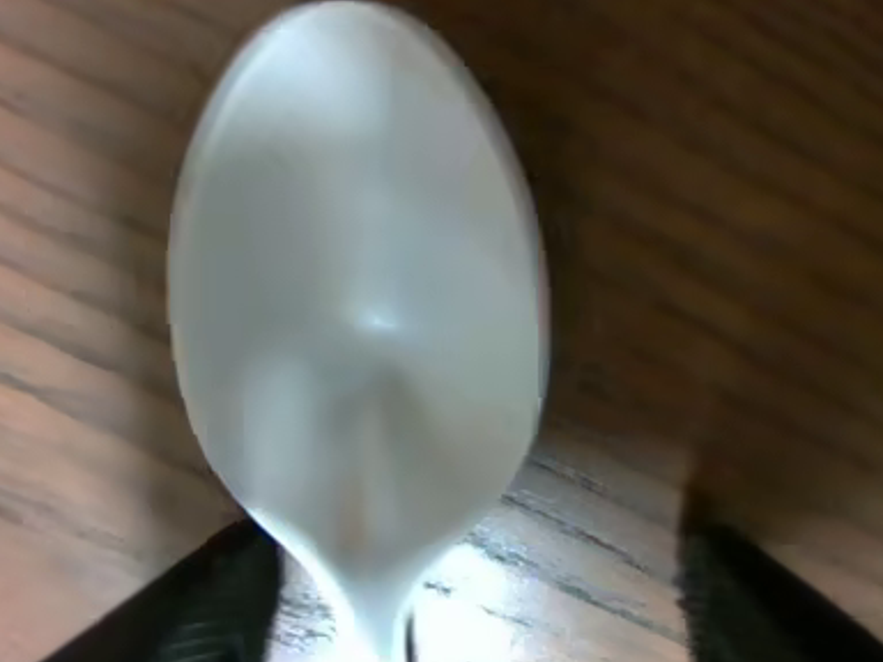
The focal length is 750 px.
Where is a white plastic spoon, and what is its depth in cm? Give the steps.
Location: (359, 281)
Opposite edges: (177, 363), (545, 346)
Size in pixels = sqrt((545 - 177)**2 + (363 - 346)**2) = 368 px
True size ~ 4.0 cm
Distance = focal length * true size / size in pixels = 750 * 4.0 / 368 = 8.2 cm
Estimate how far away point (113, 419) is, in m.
0.090
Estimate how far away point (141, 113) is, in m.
0.080
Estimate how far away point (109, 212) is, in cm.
8.3
